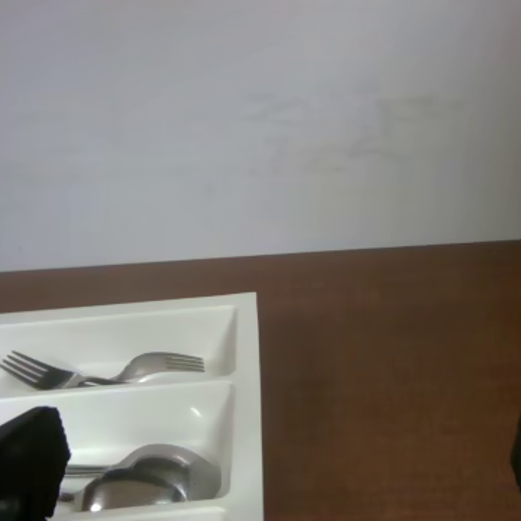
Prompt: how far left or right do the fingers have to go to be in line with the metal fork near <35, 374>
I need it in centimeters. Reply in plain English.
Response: Lining my fingers up with the metal fork near <35, 374> takes a sideways move of 22 cm left.

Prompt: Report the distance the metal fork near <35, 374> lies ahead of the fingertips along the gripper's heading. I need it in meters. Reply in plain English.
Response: Looking down the gripper's axis, the fingertips are behind the metal fork near <35, 374> by 0.26 m.

